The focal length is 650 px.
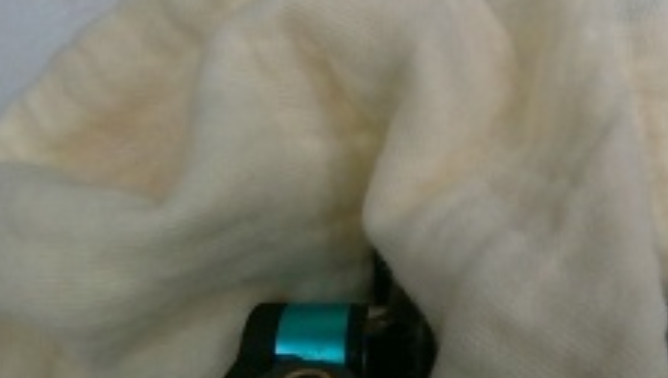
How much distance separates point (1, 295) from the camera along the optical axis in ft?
0.300

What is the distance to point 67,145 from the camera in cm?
11.2

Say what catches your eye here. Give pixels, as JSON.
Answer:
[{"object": "cloth", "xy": [504, 196]}]

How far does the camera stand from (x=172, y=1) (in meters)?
0.121

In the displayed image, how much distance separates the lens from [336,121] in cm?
10.9

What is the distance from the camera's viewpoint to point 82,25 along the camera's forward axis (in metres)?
0.136

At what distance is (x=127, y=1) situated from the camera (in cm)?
12.3

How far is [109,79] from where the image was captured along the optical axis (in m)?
0.117
